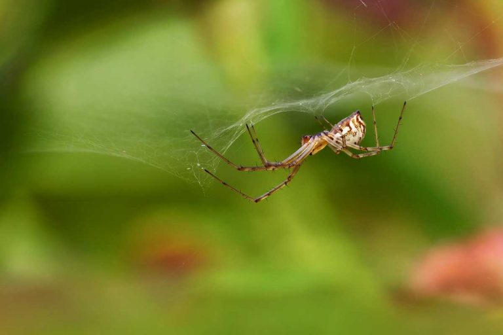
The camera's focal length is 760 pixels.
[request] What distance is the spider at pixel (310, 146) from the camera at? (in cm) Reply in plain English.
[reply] The camera sees the spider at pixel (310, 146) at a depth of 6.4cm.
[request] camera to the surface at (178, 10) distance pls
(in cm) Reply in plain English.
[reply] The surface at (178, 10) sits 7.0cm from the camera.
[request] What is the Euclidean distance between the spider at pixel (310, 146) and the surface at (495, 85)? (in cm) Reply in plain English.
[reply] In the real scene, the spider at pixel (310, 146) and the surface at (495, 85) are separated by 1.9cm, point to point.
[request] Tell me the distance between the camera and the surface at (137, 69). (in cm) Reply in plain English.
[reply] As far as I can tell, the surface at (137, 69) is 7.0cm from the camera.
